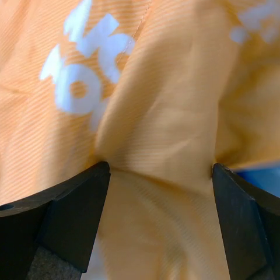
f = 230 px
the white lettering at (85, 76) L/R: left
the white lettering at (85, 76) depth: 121 mm
